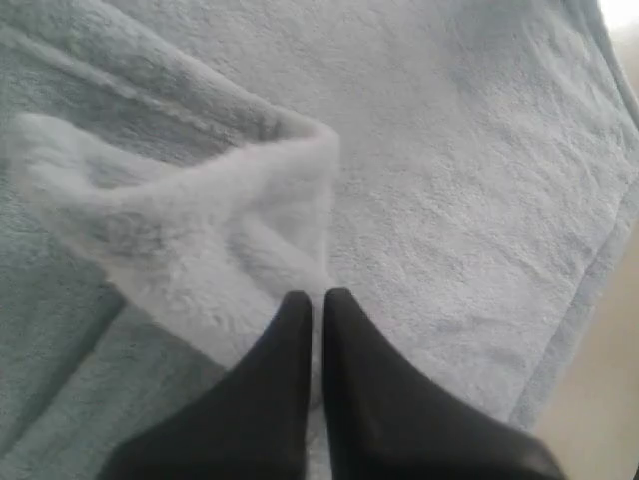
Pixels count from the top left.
Please compare the point at 78,107 and the point at 427,416 and say which is nearer to the camera.
a. the point at 427,416
b. the point at 78,107
a
the point at 254,415 further from lens than the point at 562,332
a. No
b. Yes
a
What's the distance from my viewpoint to the point at 402,36?
a. 26.0 cm
b. 42.1 cm
a
